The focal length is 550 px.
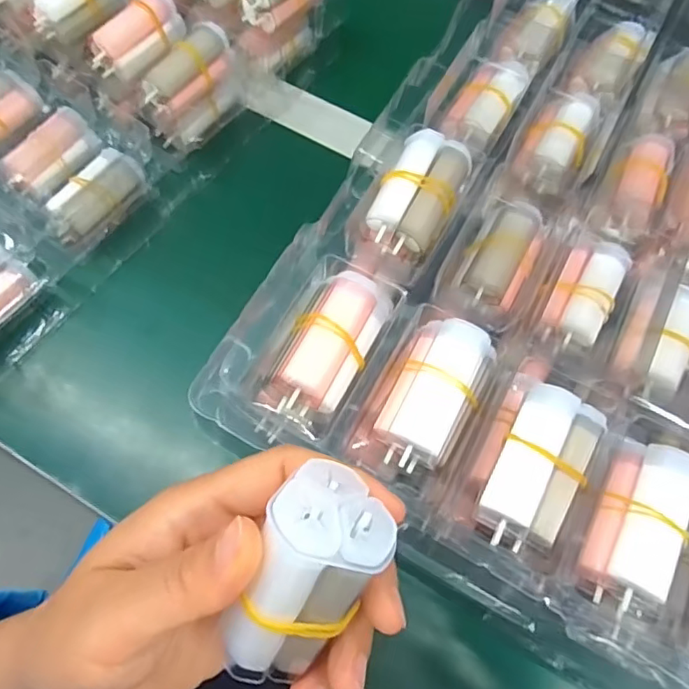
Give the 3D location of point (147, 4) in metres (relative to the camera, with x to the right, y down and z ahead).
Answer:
(-0.133, -0.228, 0.355)

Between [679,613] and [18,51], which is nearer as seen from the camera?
[679,613]

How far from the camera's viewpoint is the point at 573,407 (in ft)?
0.784

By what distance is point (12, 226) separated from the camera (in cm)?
31.7

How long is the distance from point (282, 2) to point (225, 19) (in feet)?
0.204

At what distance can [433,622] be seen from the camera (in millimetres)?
369

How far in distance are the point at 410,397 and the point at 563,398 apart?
2.53 inches

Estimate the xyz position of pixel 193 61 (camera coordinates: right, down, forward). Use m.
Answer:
(-0.098, -0.183, 0.345)

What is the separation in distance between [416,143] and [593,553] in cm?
20.8

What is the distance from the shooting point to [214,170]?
1.281ft

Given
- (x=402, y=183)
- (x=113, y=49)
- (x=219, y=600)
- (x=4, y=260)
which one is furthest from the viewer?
(x=113, y=49)

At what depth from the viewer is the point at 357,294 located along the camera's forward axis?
250mm

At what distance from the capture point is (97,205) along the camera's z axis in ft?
1.094

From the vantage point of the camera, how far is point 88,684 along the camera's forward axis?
0.508 ft

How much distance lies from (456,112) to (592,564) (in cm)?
26.7

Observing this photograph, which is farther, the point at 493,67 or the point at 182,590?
the point at 493,67

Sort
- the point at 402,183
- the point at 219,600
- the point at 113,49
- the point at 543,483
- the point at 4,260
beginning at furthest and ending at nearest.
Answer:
the point at 113,49 > the point at 4,260 > the point at 402,183 > the point at 543,483 > the point at 219,600

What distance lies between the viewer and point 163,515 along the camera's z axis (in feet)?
0.577

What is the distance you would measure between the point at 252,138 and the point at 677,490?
1.123 feet

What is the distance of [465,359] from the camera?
0.806 feet

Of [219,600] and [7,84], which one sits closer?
[219,600]

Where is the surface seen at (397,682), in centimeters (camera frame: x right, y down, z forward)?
(3.3, 21.6, 36.2)

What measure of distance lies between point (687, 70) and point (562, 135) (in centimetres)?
12.7
